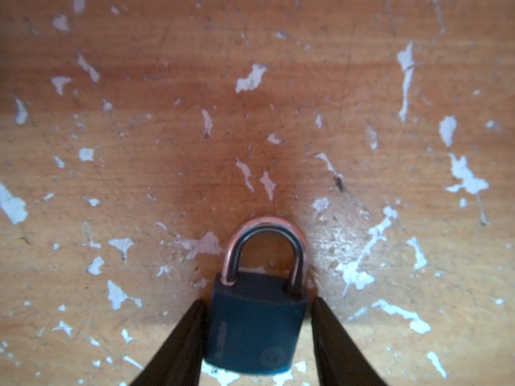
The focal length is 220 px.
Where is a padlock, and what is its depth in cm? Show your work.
Location: (259, 303)
Opposite edges: (213, 288), (308, 302)
Size in the image = sqrt((308 - 213)^2 + (302 - 288)^2) = 96 px
Physical size ≈ 3.7 cm
Distance from the camera = focal length * physical size / size in the image = 220 * 3.7 / 96 = 8.5 cm
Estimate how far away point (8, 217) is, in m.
0.085
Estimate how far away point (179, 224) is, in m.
0.087
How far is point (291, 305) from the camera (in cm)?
8.1
